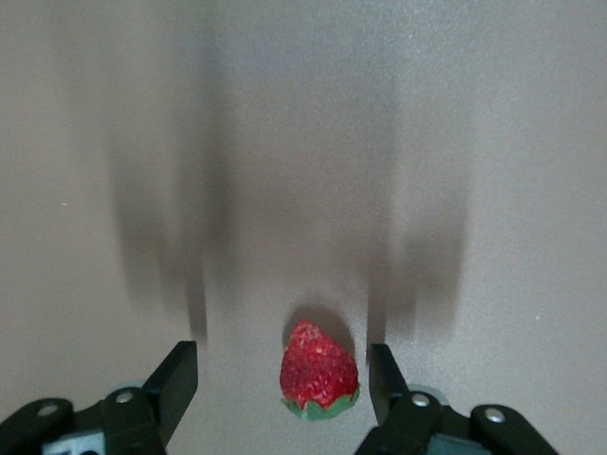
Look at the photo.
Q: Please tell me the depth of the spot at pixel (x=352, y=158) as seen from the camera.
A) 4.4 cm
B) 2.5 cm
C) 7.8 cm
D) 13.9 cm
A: D) 13.9 cm
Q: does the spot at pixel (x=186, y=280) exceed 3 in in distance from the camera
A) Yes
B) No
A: A) Yes
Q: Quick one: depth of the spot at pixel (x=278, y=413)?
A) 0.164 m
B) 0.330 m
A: A) 0.164 m
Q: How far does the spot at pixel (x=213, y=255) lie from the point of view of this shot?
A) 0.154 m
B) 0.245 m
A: A) 0.154 m
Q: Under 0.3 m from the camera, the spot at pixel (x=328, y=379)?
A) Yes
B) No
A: A) Yes
